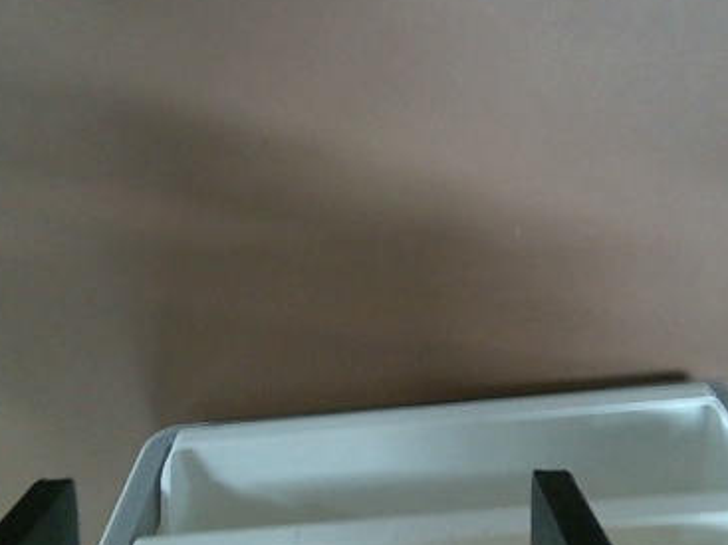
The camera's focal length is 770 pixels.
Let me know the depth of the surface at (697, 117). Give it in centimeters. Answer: 30.5
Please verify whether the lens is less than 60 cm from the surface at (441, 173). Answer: yes
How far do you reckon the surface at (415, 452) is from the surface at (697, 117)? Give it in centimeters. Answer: 19.1
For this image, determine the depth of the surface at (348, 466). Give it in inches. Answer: 14.4
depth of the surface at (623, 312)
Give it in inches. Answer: 13.8
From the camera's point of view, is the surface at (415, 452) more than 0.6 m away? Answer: no
